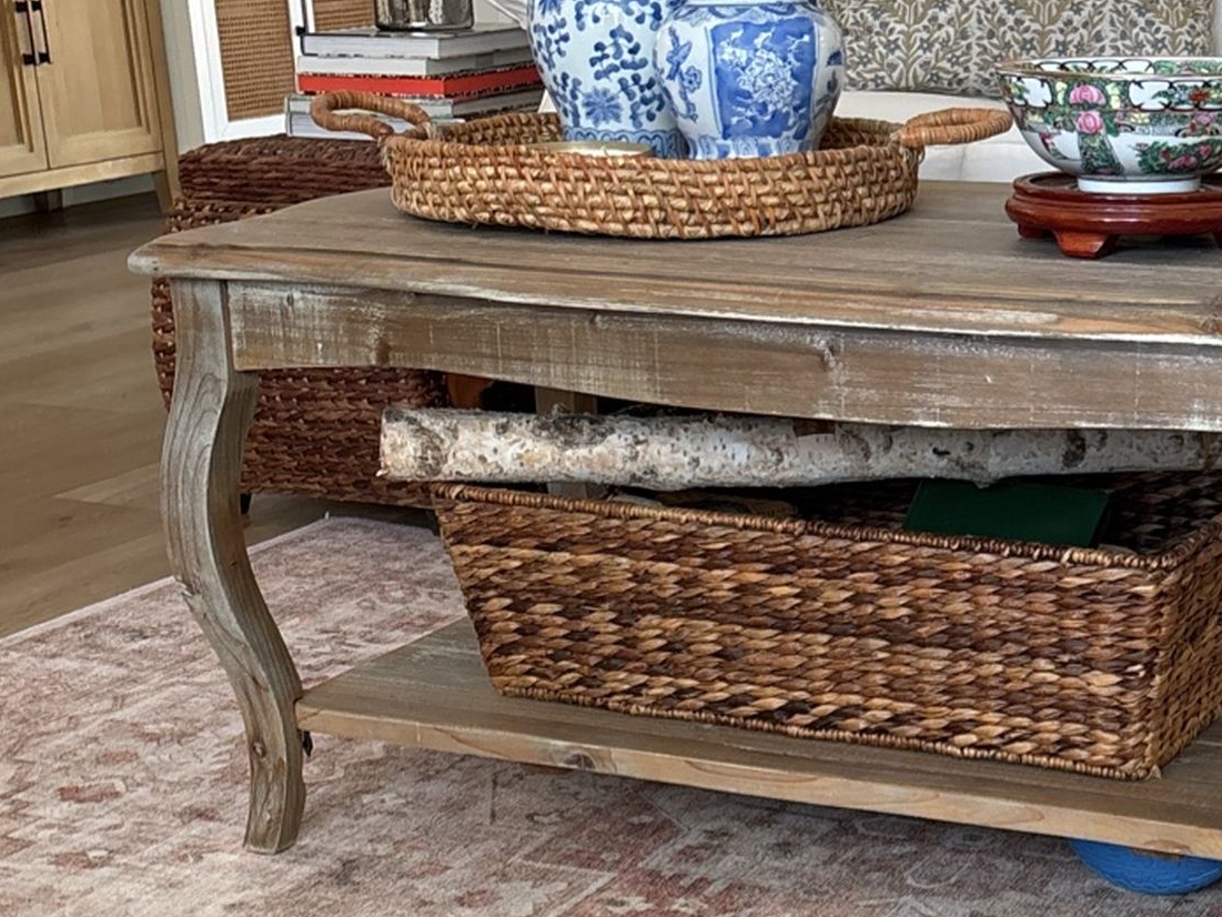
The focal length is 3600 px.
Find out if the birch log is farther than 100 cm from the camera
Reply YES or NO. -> YES
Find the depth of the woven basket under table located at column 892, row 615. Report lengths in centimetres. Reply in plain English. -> The woven basket under table located at column 892, row 615 sits about 282 cm away.
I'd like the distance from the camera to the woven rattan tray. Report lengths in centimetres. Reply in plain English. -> Maybe 277 cm.
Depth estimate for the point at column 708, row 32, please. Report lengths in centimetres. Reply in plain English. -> Looks like 282 cm.
